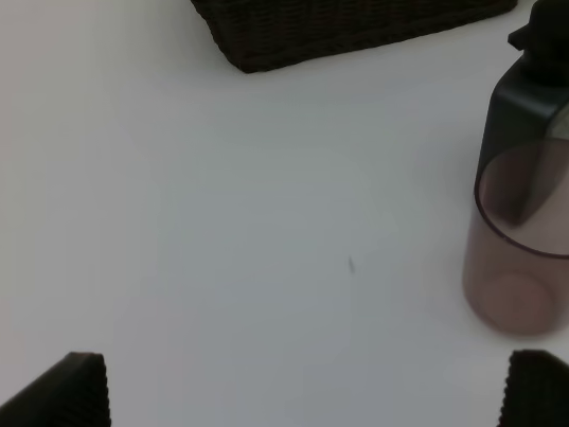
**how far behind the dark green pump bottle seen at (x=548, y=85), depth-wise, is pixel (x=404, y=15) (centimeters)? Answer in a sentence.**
Compared with the dark green pump bottle seen at (x=548, y=85), pixel (x=404, y=15) is farther from the lens by 15.5 centimetres.

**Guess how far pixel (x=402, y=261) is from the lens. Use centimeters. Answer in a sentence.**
The depth at pixel (x=402, y=261) is 39.7 centimetres.

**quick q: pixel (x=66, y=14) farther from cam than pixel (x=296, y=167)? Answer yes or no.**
Yes

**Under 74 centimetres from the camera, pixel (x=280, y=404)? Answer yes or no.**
Yes

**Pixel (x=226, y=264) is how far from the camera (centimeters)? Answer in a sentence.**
Looking through the camera, pixel (x=226, y=264) is about 40.4 centimetres away.

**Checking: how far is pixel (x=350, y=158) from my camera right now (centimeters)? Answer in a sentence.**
The distance between the lens and pixel (x=350, y=158) is 44.8 centimetres.

